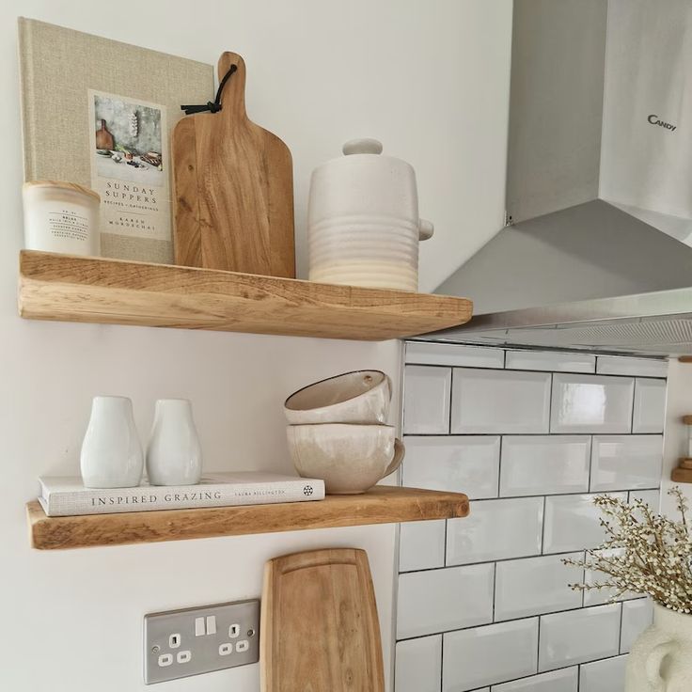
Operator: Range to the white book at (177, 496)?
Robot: around 95.4 centimetres
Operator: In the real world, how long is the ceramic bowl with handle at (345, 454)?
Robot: around 12.5 centimetres
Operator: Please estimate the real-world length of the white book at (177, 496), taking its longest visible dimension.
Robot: around 28.2 centimetres
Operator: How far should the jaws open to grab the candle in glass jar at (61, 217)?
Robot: around 7.5 centimetres
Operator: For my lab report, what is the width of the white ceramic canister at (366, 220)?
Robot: around 13.5 centimetres
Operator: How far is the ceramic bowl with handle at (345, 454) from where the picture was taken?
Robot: around 105.9 centimetres
